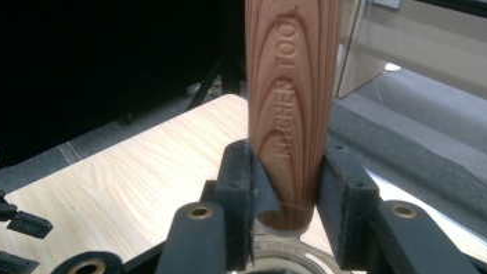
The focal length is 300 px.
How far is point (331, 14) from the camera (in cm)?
7.5
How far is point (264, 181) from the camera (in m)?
0.091
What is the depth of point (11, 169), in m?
1.253
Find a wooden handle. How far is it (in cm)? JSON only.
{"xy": [293, 4], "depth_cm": 7.2}
